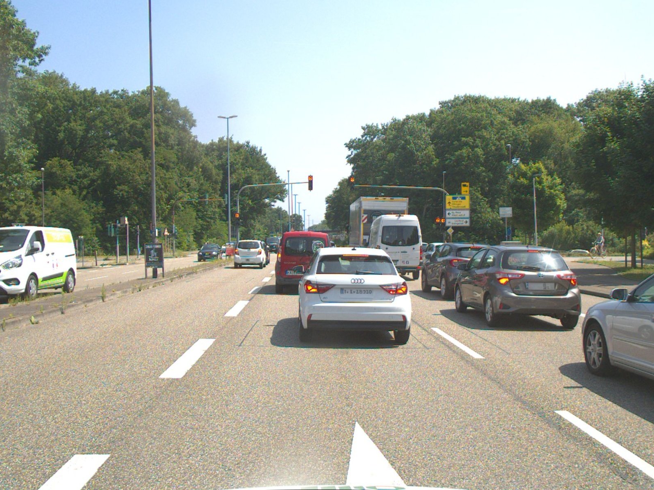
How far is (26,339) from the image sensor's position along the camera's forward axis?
9.90m

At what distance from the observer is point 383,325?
31.5 feet

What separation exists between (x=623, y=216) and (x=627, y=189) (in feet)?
14.7

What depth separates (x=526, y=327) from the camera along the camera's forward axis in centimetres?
1234

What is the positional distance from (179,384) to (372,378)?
7.03ft

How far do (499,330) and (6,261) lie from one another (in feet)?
41.9

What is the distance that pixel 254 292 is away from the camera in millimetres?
19417

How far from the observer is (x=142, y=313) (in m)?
13.6

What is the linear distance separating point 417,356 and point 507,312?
4.33 meters

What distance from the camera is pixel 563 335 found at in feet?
36.7

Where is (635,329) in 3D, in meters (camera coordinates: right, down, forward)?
(3.32, 0.87, 7.17)

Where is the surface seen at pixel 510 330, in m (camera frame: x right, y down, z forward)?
(3.27, 1.46, 11.79)

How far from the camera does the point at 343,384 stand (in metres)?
7.17

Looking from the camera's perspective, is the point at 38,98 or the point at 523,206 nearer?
the point at 38,98

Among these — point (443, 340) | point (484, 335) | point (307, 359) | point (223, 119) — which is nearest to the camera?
point (307, 359)

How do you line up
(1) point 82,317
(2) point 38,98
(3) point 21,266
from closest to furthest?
1. (1) point 82,317
2. (3) point 21,266
3. (2) point 38,98

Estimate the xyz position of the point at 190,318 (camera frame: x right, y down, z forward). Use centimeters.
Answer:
(-268, 137, 1292)

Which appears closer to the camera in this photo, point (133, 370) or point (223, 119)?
point (133, 370)

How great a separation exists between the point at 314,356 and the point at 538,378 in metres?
3.09

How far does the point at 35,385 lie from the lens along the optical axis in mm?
6922

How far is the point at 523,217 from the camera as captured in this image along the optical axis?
54.9 meters

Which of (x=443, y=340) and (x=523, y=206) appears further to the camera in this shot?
(x=523, y=206)

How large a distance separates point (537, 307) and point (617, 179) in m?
16.8
